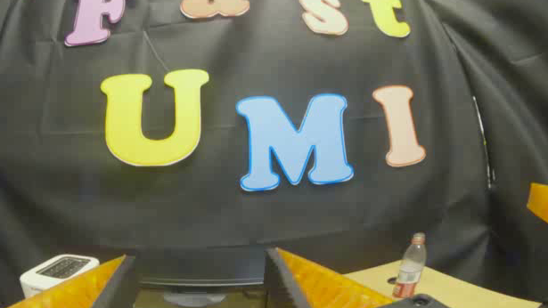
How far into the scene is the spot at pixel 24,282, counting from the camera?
37.2 cm

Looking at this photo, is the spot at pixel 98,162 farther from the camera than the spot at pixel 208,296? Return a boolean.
true

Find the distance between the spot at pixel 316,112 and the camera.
92.6 cm

